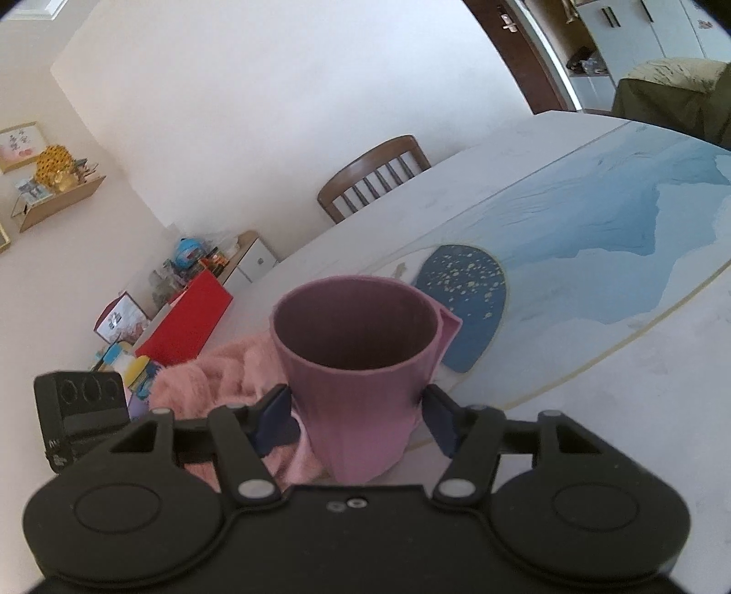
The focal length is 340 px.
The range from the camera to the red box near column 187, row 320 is 684 mm.
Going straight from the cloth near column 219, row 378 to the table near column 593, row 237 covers 306 mm.
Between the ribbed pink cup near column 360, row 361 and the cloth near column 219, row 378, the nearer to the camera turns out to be the ribbed pink cup.
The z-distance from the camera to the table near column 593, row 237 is 228 mm.
